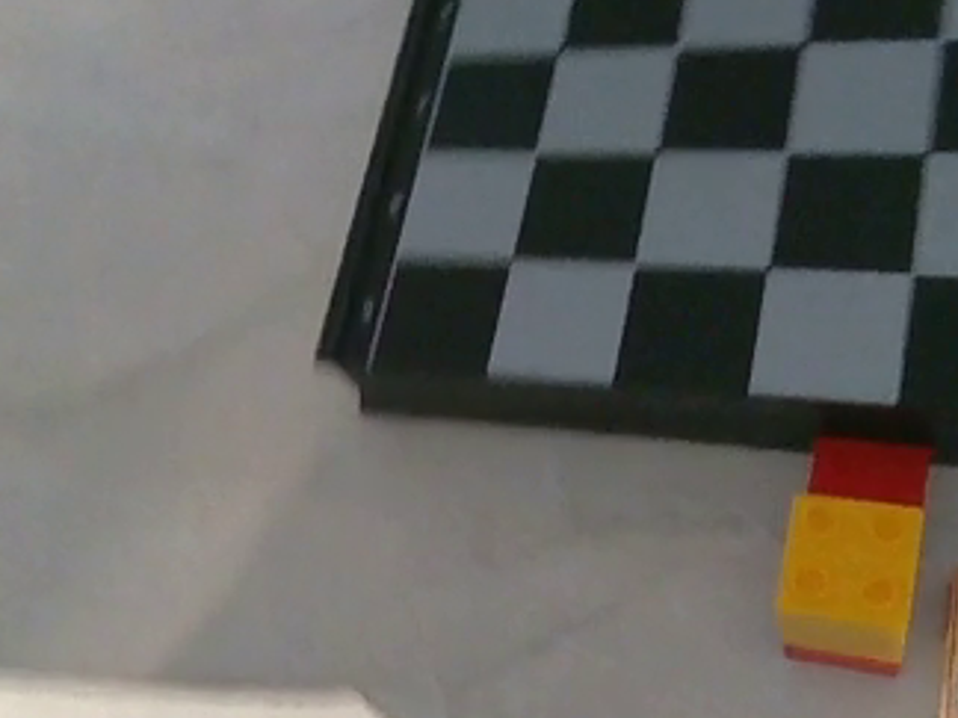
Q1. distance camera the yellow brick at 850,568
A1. That's 28.6 centimeters.

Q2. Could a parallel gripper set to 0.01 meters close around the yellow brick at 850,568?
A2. nope

